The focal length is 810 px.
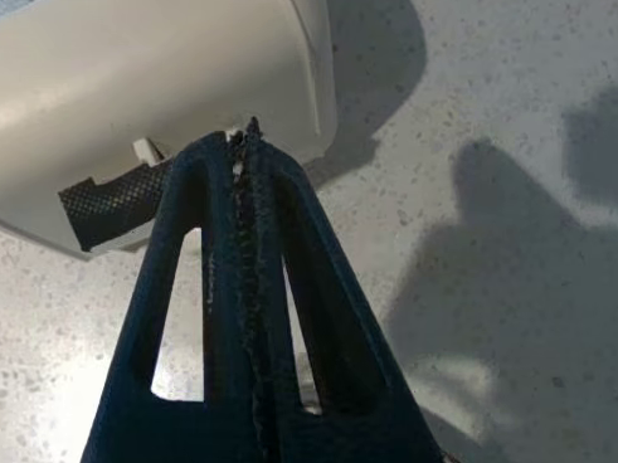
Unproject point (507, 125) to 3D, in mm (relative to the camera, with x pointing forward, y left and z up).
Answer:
(368, -82, 46)

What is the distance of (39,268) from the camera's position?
0.368m

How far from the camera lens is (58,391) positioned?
359 mm

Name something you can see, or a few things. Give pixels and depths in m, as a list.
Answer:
- black lever (115,203): 0.220 m

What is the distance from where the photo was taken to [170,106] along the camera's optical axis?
21.8 cm

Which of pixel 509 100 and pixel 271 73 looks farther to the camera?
pixel 509 100

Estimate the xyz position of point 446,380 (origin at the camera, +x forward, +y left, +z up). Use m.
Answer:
(0.354, -0.054, -0.061)

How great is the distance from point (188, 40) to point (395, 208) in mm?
171

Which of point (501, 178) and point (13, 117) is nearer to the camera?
point (13, 117)

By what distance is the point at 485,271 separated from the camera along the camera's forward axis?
0.360 meters

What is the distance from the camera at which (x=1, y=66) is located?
8.23 inches

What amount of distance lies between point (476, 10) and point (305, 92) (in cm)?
16.6

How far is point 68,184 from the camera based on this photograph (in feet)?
0.729

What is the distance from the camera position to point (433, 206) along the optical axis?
36.3 centimetres

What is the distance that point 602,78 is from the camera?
1.217 ft

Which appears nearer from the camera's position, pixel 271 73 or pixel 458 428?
pixel 271 73
